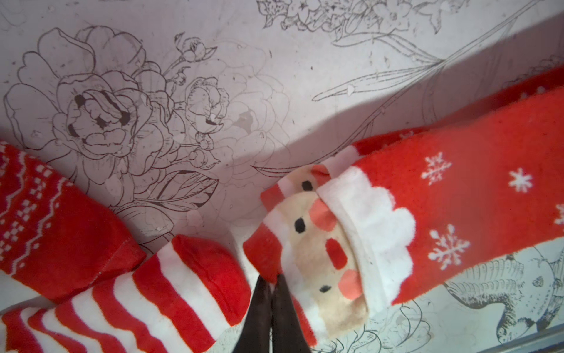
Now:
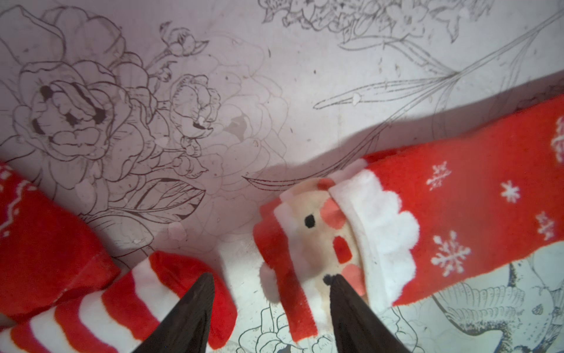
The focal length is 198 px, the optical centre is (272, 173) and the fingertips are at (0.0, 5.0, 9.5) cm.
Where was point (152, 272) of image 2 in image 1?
[175, 253]
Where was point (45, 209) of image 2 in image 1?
[80, 202]
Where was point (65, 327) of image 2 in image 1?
[102, 304]
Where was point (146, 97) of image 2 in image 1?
[164, 100]
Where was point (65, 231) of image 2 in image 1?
[97, 221]
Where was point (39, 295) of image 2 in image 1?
[77, 278]
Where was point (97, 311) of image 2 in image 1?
[129, 289]
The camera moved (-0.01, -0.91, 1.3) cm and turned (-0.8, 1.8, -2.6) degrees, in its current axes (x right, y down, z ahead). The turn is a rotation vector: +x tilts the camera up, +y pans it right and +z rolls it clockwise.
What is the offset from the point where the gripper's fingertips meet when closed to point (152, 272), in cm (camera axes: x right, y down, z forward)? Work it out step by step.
Match in image 1: (175, 253)
Lens distortion: small
Without the rotation = (175, 253) rotated by (0.8, -1.8, 2.6) degrees = (164, 246)
Parallax in y = 246 - 272 = -26 px
Pixels from centre = 246 - 173 = 73 px
Depth = (focal length * move down - pixels from centre * move ahead) / parallax = (198 * (-0.91) - 73 * 1.3) / (-26) = (-180.18 - 94.9) / (-26) = -275.08 / (-26) = 10.6 cm
Right of the camera ≈ -6.4 cm
Down from the camera ≈ 5.0 cm
Offset = (right, down, depth) - fingertips = (-6.4, 5.0, 10.6) - (0.0, 5.0, 9.5) = (-6.4, 0.0, 1.1) cm
Between the fingers? no
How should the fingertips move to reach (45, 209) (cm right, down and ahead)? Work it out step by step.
Match in image 1: (80, 202)
Lens distortion: small, but non-square pixels can throw off triangulation
Depth by eye ≈ 11.1 cm
Right of the camera = (x - centre x) * depth / focal length = (45 - 272) * 11.1 / 198 = -12.7 cm
Down from the camera = (y - centre y) * depth / focal length = (209 - 173) * 11.1 / 198 = 2.0 cm
Offset = (right, down, depth) - fingertips = (-12.7, 2.0, 11.1) - (0.0, 5.0, 9.5) = (-12.7, -3.0, 1.6) cm
Between the fingers? no
